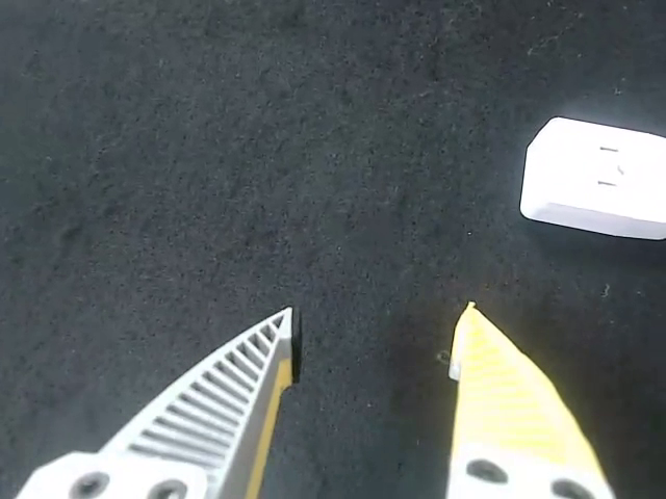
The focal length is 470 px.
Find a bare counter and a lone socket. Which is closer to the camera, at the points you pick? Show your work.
Bare counter: at (209, 156), depth ≈ 19.2 cm
Lone socket: at (593, 177), depth ≈ 14.5 cm
Depths: 14.5 < 19.2
Answer: lone socket
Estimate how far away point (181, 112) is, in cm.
20.0
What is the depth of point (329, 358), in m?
0.164
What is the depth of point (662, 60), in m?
0.172
